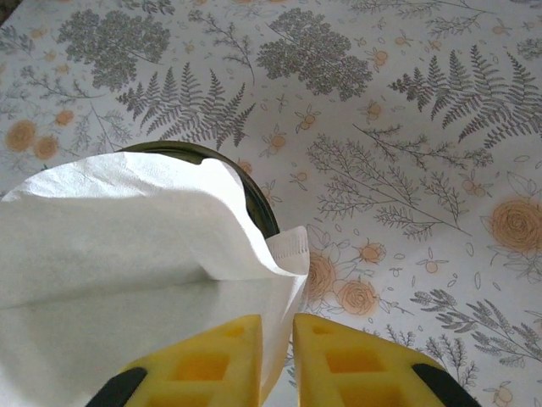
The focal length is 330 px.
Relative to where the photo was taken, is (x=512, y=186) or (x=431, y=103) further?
(x=431, y=103)

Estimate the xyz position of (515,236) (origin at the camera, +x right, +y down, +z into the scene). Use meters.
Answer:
(0.193, 0.027, 0.262)

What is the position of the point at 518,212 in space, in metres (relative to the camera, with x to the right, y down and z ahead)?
(0.199, 0.007, 0.266)

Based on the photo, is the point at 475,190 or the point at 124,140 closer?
the point at 475,190

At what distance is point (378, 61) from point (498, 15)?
0.395 ft

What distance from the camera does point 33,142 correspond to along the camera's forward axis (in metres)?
0.367

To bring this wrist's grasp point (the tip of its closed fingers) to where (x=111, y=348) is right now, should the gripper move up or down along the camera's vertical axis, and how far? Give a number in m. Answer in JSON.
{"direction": "down", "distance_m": 0.024}

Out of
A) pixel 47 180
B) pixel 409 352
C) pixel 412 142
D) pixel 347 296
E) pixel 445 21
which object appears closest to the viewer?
pixel 409 352

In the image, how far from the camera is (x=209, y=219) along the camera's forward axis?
11.2cm

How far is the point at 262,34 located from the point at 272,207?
0.633ft

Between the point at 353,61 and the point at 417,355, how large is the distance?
12.46 inches

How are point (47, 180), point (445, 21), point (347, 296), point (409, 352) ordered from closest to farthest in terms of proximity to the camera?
point (409, 352) → point (47, 180) → point (347, 296) → point (445, 21)

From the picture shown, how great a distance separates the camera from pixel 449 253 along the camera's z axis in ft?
0.874

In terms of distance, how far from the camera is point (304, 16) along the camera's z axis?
1.154 feet

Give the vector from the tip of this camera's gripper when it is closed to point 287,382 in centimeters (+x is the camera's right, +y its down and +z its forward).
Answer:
(1.0, 10.7, 16.7)

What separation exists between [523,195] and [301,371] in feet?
0.930

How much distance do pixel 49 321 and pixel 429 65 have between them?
1.144 ft

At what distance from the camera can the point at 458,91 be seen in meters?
0.301

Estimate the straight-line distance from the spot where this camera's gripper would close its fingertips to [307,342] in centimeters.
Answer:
2.2

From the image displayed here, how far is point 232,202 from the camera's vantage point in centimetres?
9.7

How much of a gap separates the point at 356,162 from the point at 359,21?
6.15 inches

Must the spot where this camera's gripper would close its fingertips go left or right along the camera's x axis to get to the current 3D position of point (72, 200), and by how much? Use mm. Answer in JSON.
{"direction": "left", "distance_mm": 69}

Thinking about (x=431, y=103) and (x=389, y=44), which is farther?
(x=389, y=44)

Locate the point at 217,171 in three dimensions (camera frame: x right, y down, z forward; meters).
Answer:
(-0.017, -0.010, 0.101)

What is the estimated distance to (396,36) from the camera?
32.7 cm

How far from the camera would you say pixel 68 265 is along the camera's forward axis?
13.2 centimetres

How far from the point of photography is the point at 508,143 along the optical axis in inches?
11.09
